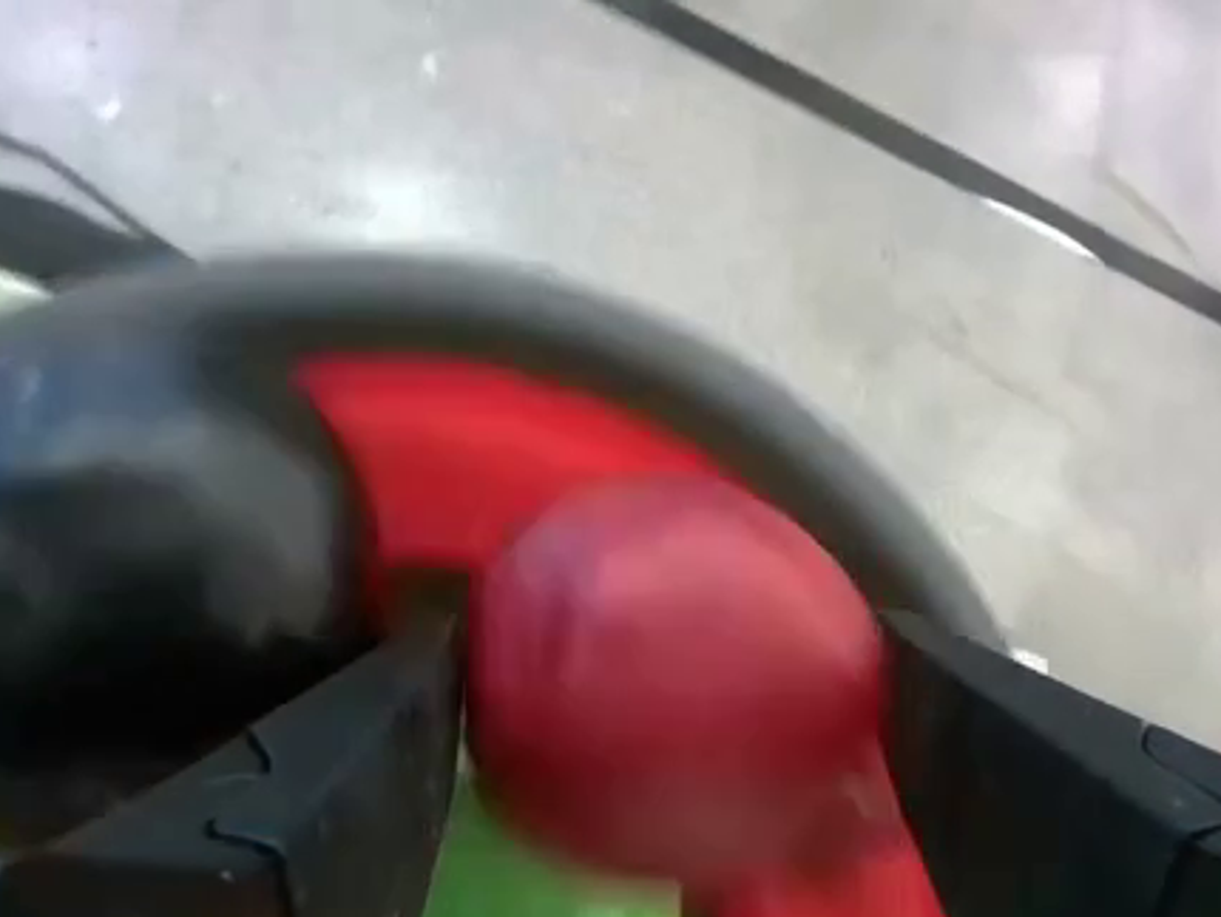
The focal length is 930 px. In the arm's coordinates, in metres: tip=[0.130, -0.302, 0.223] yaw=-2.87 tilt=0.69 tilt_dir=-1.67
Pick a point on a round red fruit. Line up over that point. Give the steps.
Round red fruit: pixel (677, 682)
Going straight down, the gripper lands at: (690, 663)
Error right in the picture ≈ -0.007 m
Error up in the picture ≈ -0.003 m
Picture right, in the arm's axes = (cos(yaw), sin(yaw)) = (cos(-2.87), sin(-2.87)) = (-0.963, -0.268)
Picture up, in the arm's axes = (-sin(yaw), cos(yaw)) = (0.268, -0.963)
Move = error right × picture right + error up × picture up = -0.007 × (-0.963, -0.268) + (-0.003) × (0.268, -0.963) = (0.006, 0.005) m
Goal = tip + move = (0.130, -0.302) + (0.006, 0.005) = (0.136, -0.297) m
Distance to move = √(0.006² + 0.005²) = 0.008 m
Lined up to begin with (within 0.02 m)? 0.008 < 0.02, so yes
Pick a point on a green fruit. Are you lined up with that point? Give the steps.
Green fruit: pixel (549, 909)
Going straight down, the gripper lands at: (690, 663)
Error right in the picture ≈ -0.012 m
Error up in the picture ≈ -0.029 m
Picture right, in the arm's axes = (cos(yaw), sin(yaw)) = (cos(-2.87), sin(-2.87)) = (-0.963, -0.268)
Picture up, in the arm's axes = (-sin(yaw), cos(yaw)) = (0.268, -0.963)
Move = error right × picture right + error up × picture up = -0.012 × (-0.963, -0.268) + (-0.029) × (0.268, -0.963) = (0.004, 0.031) m
Goal = tip + move = (0.130, -0.302) + (0.004, 0.031) = (0.134, -0.271) m
Distance to move = √(0.004² + 0.031²) = 0.031 m
Lined up (within 0.02 m)? 0.031 ≥ 0.02, so no
